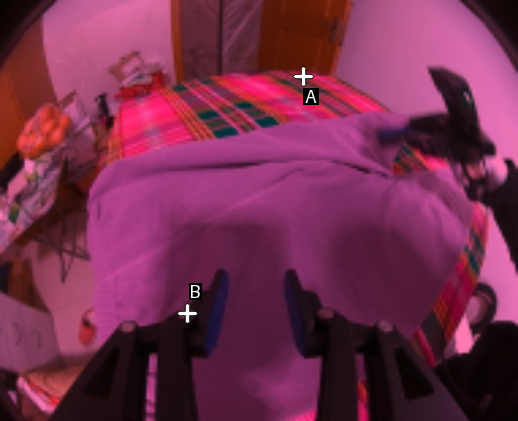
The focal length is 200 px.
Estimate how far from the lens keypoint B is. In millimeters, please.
73 millimetres
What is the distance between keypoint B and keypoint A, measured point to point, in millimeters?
696 millimetres
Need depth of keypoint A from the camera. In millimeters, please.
511 millimetres
